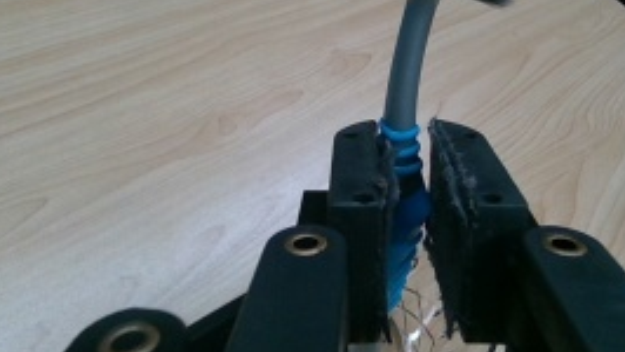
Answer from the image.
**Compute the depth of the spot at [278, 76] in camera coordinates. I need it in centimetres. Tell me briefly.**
Around 35.0 cm.

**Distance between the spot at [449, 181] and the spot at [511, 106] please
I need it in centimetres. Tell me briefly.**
Looks like 31.4 cm.

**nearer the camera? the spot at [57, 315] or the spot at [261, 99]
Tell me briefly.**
The spot at [57, 315] is closer to the camera.

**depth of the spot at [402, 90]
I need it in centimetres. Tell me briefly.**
Close to 9.7 cm.

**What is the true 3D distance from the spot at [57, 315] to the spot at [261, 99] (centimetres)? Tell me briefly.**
Estimated: 16.6 cm.

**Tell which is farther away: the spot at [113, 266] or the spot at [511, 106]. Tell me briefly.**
The spot at [511, 106] is the more distant one.

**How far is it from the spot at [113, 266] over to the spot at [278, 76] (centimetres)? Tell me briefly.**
Just about 15.9 cm.

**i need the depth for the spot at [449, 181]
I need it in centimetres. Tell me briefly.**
Estimated at 9.0 cm.

